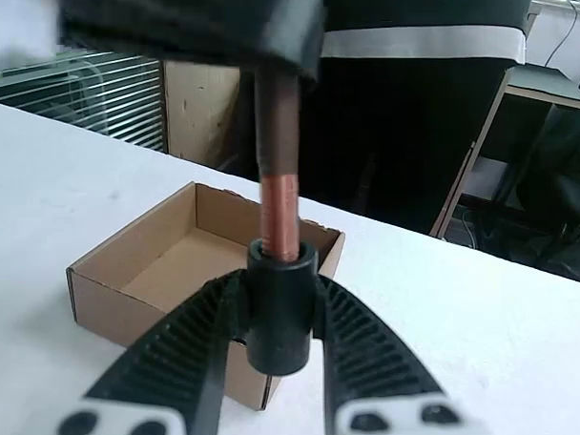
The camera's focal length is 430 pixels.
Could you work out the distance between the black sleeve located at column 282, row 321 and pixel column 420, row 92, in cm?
75.3
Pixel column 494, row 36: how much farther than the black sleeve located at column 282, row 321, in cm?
57.0
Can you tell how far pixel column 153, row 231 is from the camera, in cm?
35.8
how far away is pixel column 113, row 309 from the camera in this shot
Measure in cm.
29.1
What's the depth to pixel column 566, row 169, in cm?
137.7
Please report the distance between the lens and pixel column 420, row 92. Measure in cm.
78.6
